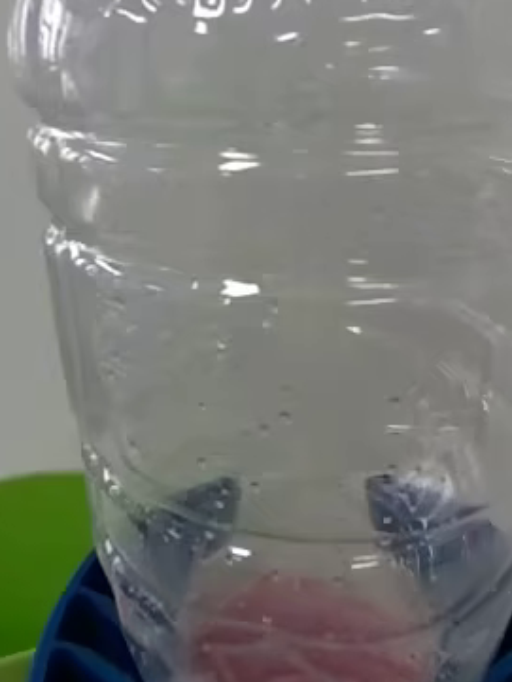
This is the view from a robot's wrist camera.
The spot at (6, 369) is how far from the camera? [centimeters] 72.0 centimeters
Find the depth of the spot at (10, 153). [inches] 24.4 inches
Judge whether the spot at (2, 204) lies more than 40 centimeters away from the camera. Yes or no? yes
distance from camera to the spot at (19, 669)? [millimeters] 339 millimeters
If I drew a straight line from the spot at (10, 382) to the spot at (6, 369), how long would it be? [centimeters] 1.4 centimeters
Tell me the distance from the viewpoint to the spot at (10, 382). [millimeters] 725 millimeters
